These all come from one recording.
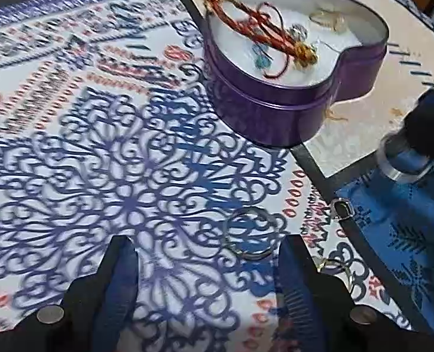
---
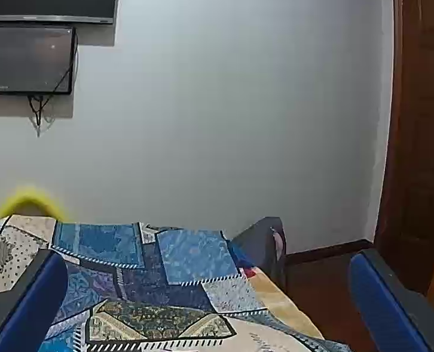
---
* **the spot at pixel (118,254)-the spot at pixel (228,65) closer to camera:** the spot at pixel (118,254)
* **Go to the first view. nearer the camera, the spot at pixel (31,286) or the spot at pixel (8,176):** the spot at pixel (31,286)
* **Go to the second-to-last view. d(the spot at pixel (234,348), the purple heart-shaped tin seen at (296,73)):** 11.3 centimetres
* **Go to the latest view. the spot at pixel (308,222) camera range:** 217.5 centimetres
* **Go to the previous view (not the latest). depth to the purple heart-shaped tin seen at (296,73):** 15.3 centimetres
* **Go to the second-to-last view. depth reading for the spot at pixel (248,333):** 11.9 centimetres
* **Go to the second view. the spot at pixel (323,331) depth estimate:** 155.9 centimetres
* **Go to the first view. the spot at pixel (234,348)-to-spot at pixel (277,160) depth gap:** 4.7 centimetres
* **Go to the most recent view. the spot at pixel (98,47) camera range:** 149.0 centimetres
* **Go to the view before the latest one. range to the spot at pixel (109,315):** 8.8 centimetres
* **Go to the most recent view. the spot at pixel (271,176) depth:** 198.6 centimetres
